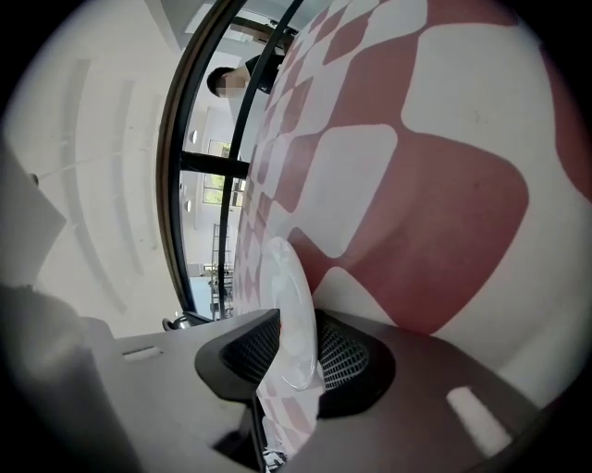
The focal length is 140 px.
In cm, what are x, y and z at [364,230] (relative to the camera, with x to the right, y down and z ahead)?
(3.9, -0.4, 7.5)

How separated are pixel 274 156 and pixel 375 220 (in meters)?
0.191

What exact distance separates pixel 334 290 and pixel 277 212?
0.124 metres

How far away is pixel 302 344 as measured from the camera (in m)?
0.109

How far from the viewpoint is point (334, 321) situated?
8.0 cm

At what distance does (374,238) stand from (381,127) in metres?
0.067

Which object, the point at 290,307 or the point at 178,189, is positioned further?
the point at 178,189

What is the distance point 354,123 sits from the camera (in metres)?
0.077

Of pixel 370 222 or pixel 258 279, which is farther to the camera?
pixel 258 279

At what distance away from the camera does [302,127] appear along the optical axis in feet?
0.441

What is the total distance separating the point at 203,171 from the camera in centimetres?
36.6

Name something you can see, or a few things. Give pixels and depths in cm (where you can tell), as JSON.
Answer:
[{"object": "red-and-white checked cloth", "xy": [445, 213]}, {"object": "white plate", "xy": [290, 297], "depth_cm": 12.7}]

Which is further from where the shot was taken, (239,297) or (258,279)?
(239,297)

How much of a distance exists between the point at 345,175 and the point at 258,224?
0.625ft

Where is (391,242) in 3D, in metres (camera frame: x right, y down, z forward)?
(0.047, 0.002, 0.061)

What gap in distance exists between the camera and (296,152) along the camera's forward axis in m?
0.143

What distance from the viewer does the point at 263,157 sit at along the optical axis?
0.249 meters

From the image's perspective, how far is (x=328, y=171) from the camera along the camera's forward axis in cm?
10.0
